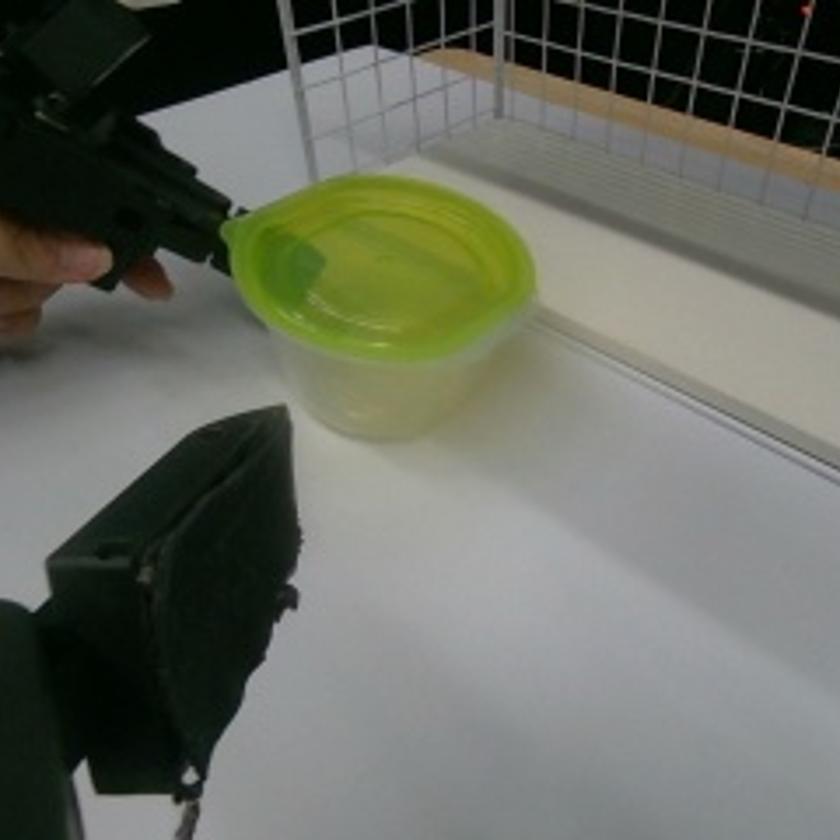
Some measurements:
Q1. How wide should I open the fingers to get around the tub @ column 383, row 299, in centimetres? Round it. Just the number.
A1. 10

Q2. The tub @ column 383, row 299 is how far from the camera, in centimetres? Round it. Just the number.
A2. 29

